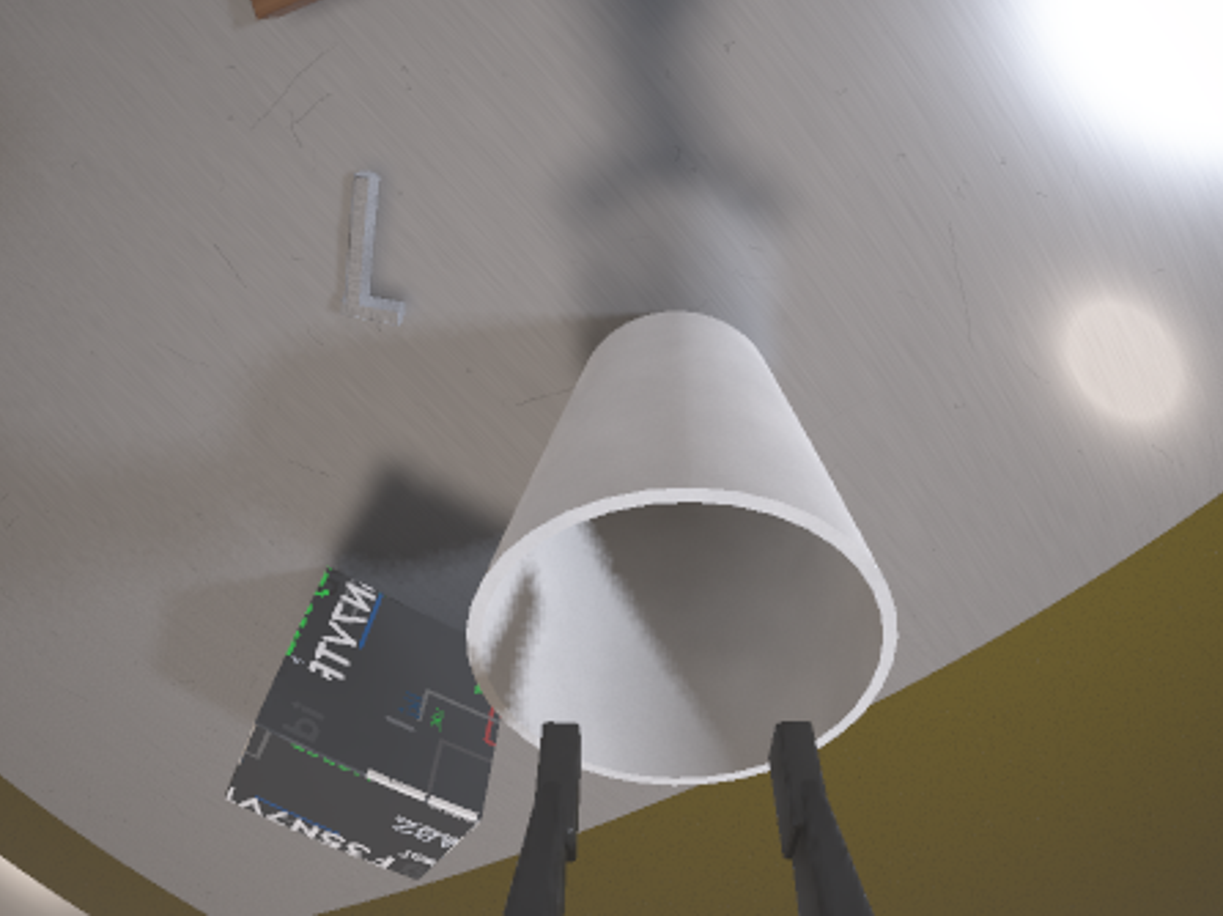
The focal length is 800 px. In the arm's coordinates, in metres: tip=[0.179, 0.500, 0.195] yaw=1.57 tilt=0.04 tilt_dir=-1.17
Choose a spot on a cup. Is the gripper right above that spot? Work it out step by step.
Cup: at (681, 582)
Going straight down, the gripper lands at: (671, 395)
Gap right in the image ≈ 0.004 m
Gap up in the image ≈ -0.038 m
Image right, in the arm's axes = (cos(yaw), sin(yaw)) = (cos(1.57), sin(1.57)) = (0.001, 1.000)
Image up, in the arm's axes = (-sin(yaw), cos(yaw)) = (-1.000, 0.001)
Move = gap right × image right + gap up × image up = 0.004 × (0.001, 1.000) + (-0.038) × (-1.000, 0.001) = (0.038, 0.004) m
Target = tip + move = (0.179, 0.500) + (0.038, 0.004) = (0.217, 0.504) m
Distance to move = √(0.038² + 0.004²) = 0.038 m
Lined up (within 0.02 m)? 0.038 ≥ 0.02, so no
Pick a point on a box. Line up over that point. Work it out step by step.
Box: at (371, 733)
Going straight down, the gripper lands at: (671, 395)
Gap right in the image ≈ -0.098 m
Gap up in the image ≈ -0.101 m
Image right, in the arm's axes = (cos(yaw), sin(yaw)) = (cos(1.57), sin(1.57)) = (0.001, 1.000)
Image up, in the arm's axes = (-sin(yaw), cos(yaw)) = (-1.000, 0.001)
Move = gap right × image right + gap up × image up = -0.098 × (0.001, 1.000) + (-0.101) × (-1.000, 0.001) = (0.101, -0.098) m
Target = tip + move = (0.179, 0.500) + (0.101, -0.098) = (0.280, 0.402) m
Distance to move = √(0.101² + (-0.098)²) = 0.141 m
Lined up before moving (within 0.02 m)? 0.141 ≥ 0.02, so no
